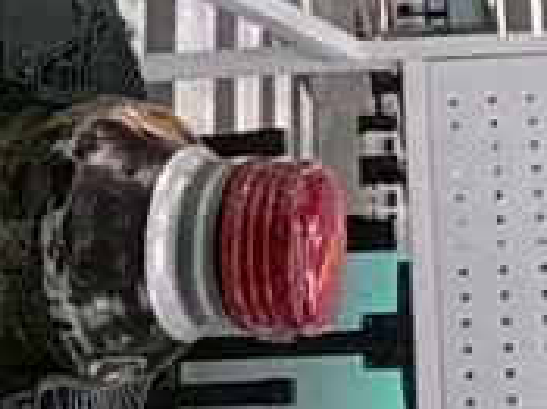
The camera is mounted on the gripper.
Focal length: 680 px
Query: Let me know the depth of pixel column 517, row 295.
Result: 39.9 cm, roughly.
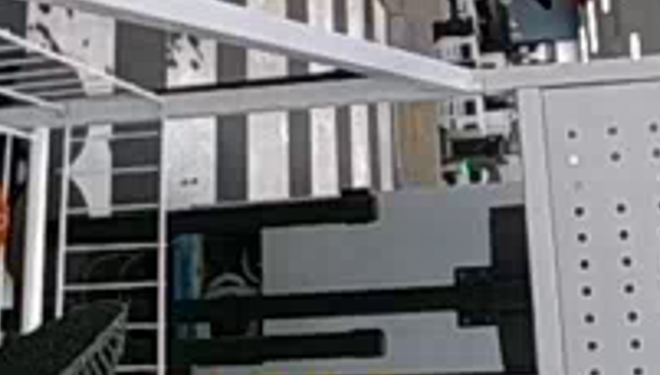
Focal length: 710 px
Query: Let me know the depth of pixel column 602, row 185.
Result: 42.2 cm, roughly.
